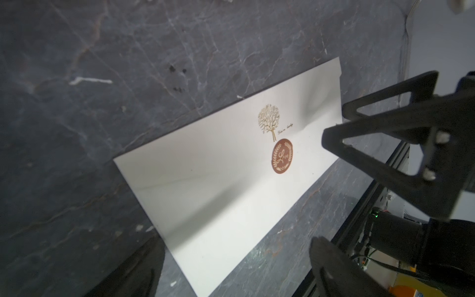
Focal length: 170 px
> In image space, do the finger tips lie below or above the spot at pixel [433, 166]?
below
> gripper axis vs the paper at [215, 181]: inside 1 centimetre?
no
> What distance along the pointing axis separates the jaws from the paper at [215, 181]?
around 3.0 centimetres
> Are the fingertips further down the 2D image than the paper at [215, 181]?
yes
